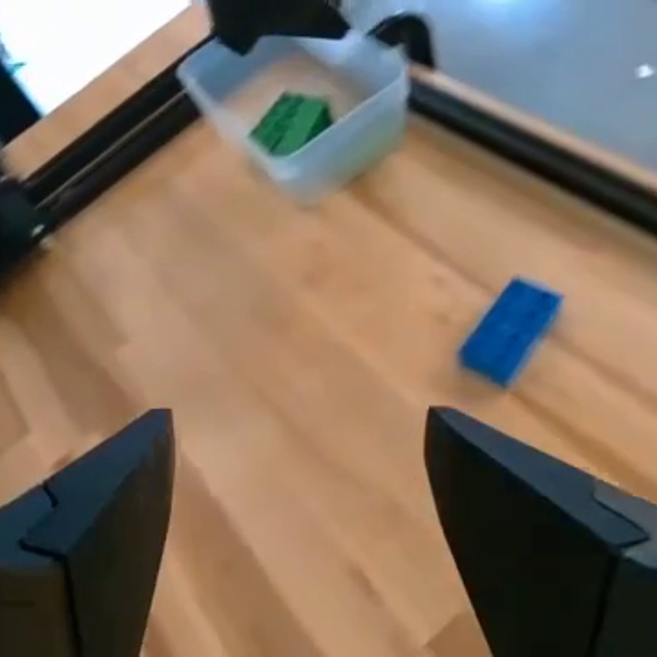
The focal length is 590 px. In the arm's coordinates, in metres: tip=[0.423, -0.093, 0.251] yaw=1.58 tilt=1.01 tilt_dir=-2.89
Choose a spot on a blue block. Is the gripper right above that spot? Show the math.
Blue block: at (511, 329)
Going straight down, the gripper lands at: (446, 627)
Error right in the image ≈ 0.068 m
Error up in the image ≈ 0.156 m
Image right, in the arm's axes = (cos(yaw), sin(yaw)) = (cos(1.58), sin(1.58)) = (-0.009, 1.000)
Image up, in the arm's axes = (-sin(yaw), cos(yaw)) = (-1.000, -0.009)
Move = error right × image right + error up × image up = 0.068 × (-0.009, 1.000) + 0.156 × (-1.000, -0.009) = (-0.157, 0.067) m
Goal = tip + move = (0.423, -0.093) + (-0.157, 0.067) = (0.266, -0.026) m
Length of the move = √((-0.157)² + 0.067²) = 0.171 m
Lined up (within 0.02 m)? 0.171 ≥ 0.02, so no
